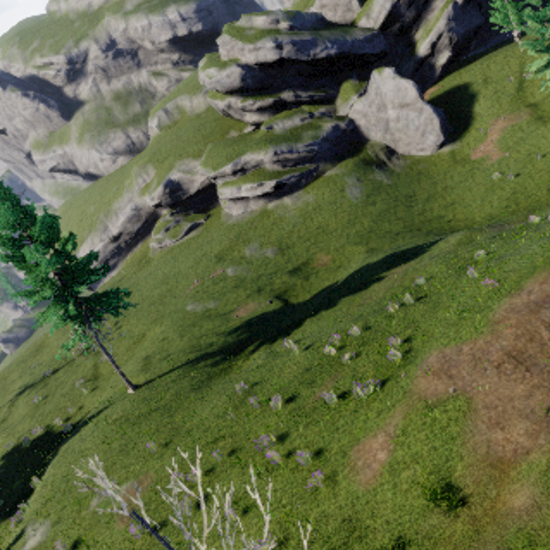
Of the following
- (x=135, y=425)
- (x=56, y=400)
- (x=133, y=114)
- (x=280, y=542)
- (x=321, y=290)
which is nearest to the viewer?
(x=280, y=542)

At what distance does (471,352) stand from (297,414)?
710 cm

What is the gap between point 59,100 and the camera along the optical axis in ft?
254

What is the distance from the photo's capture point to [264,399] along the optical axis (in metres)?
25.5

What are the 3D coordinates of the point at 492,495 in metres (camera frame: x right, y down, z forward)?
(5.71, 5.72, 14.99)

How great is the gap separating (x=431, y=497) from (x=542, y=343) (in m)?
5.95

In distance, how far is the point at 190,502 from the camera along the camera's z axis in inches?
846

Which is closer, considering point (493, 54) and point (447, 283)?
point (447, 283)

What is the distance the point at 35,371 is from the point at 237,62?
33245mm

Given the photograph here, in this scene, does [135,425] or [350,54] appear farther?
[350,54]

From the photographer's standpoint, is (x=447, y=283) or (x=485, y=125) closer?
(x=447, y=283)

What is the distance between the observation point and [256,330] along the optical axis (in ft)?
115

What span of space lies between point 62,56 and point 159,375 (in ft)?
191

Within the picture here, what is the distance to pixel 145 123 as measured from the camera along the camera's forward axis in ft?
238

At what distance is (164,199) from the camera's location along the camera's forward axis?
2288 inches

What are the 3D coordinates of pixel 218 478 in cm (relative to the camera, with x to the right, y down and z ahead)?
(-220, 777, 2223)

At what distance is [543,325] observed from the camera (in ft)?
59.3

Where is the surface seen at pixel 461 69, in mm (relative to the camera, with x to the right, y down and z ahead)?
(19095, -21202, 54659)

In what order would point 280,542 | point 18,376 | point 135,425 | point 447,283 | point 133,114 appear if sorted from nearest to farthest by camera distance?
1. point 280,542
2. point 447,283
3. point 135,425
4. point 18,376
5. point 133,114

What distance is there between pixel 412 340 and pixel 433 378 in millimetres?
4234

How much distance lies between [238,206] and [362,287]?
73.9ft

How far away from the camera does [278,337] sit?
1296 inches

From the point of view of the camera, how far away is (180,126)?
63933mm
